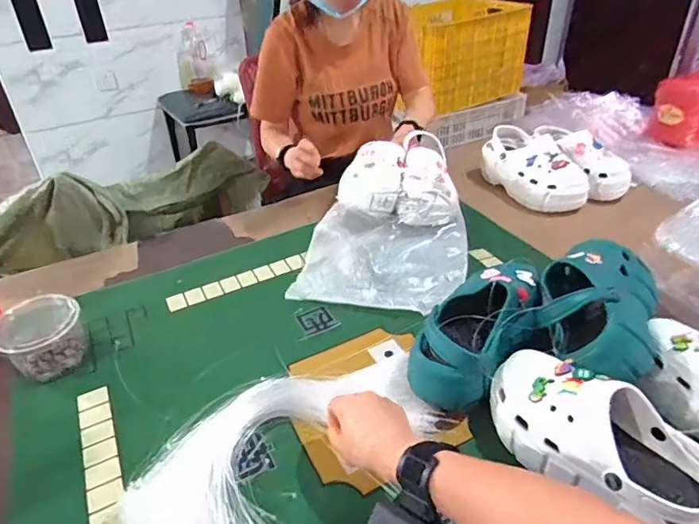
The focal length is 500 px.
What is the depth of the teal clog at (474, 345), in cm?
65.5
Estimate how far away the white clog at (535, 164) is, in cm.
105.1
